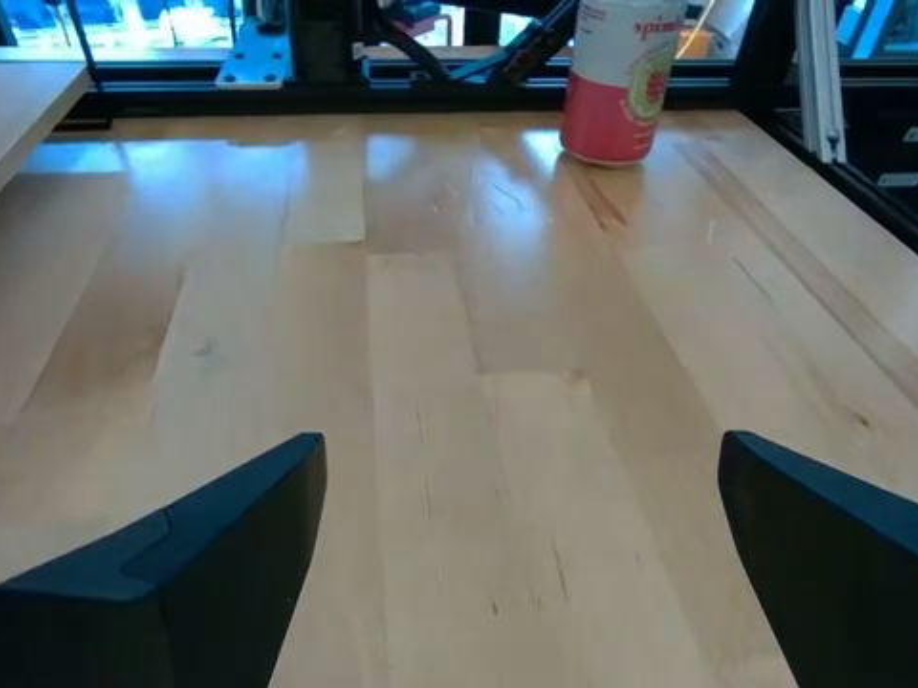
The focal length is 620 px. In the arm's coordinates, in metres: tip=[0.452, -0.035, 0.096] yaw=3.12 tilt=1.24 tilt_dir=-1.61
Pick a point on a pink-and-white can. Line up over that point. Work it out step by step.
Pink-and-white can: pixel (620, 86)
Going straight down, the gripper lands: below the picture
Gap right in the picture: about 0.095 m
Gap up in the picture: about 0.333 m
Picture right, in the arm's axes = (cos(yaw), sin(yaw)) = (cos(3.12), sin(3.12)) = (-1.000, 0.022)
Picture up, in the arm's axes = (-sin(yaw), cos(yaw)) = (-0.022, -1.000)
Move = gap right * picture right + gap up * picture up = 0.095 * (-1.000, 0.022) + 0.333 * (-0.022, -1.000) = (-0.102, -0.331) m
New position = tip + move = (0.452, -0.035) + (-0.102, -0.331) = (0.350, -0.366) m
Length of the move = sqrt((-0.102)^2 + (-0.331)^2) = 0.346 m
Lined up to begin with (within 0.02 m)? 0.346 >= 0.02, so no
